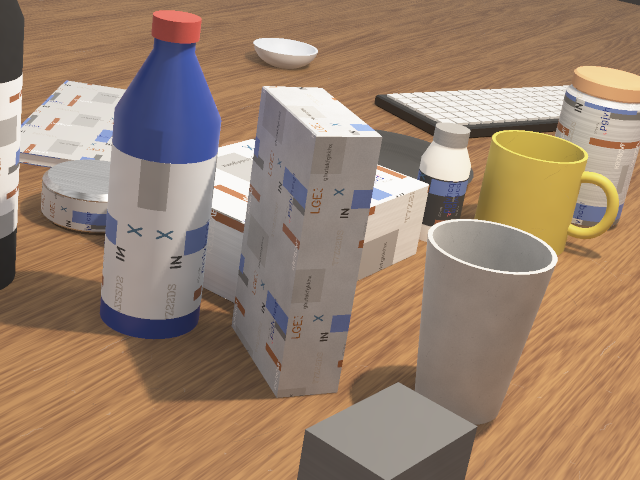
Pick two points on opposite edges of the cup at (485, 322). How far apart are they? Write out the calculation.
Actual size ≈ 6.8 cm
Opposite edges: (422, 297), (526, 338)
Size in pixels = √((526 - 422)² + (338 - 297)²) = 112 px
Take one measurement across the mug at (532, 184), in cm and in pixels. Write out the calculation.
Actual size ≈ 12.0 cm
Opposite edges: (486, 165), (614, 220)
Size in pixels = √((614 - 486)² + (220 - 165)²) = 139 px
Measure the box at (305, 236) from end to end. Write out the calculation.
Actual size ≈ 19.5 cm
Opposite edges: (285, 396), (324, 90)
Size in pixels = √((324 - 285)² + (396 - 90)²) = 308 px
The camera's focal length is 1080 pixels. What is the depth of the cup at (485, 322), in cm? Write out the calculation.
Depth = focal length × actual size / size in pixels = 1080 × 6.8 / 112 = 65.6 cm
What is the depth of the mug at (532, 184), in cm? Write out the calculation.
Depth = focal length × actual size / size in pixels = 1080 × 12.0 / 139 = 93.2 cm
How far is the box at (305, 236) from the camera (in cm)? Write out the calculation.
Depth = focal length × actual size / size in pixels = 1080 × 19.5 / 308 = 68.4 cm
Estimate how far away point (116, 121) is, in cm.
67.8
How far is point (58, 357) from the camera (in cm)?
68.2
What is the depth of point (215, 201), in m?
0.787
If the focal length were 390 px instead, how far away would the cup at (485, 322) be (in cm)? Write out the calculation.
Depth = focal length × actual size / size in pixels = 390 × 6.8 / 112 = 23.7 cm
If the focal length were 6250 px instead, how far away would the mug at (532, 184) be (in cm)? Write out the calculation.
Depth = focal length × actual size / size in pixels = 6250 × 12.0 / 139 = 539.6 cm
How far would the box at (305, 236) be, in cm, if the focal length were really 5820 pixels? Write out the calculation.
Depth = focal length × actual size / size in pixels = 5820 × 19.5 / 308 = 368.5 cm
